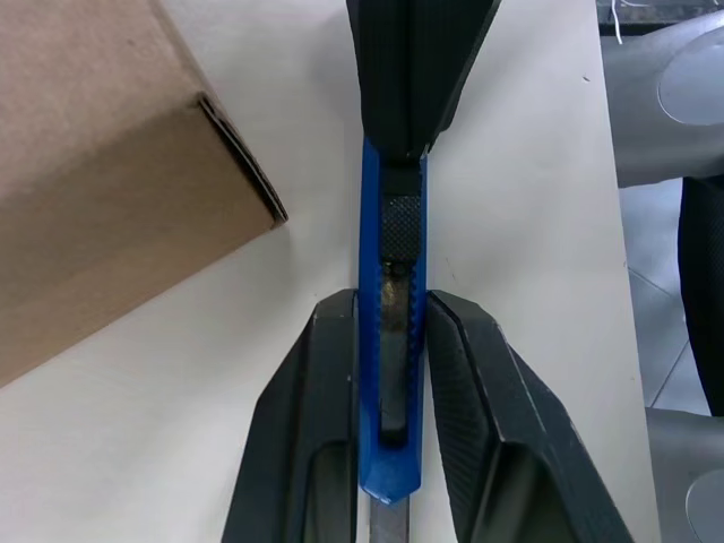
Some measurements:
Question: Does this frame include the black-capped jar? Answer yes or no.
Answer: no

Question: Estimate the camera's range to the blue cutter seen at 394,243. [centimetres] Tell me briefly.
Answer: The blue cutter seen at 394,243 sits about 9.6 cm away.

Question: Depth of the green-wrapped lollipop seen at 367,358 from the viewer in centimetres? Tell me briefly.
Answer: I can't answer that: there isn't a green-wrapped lollipop in the photo.

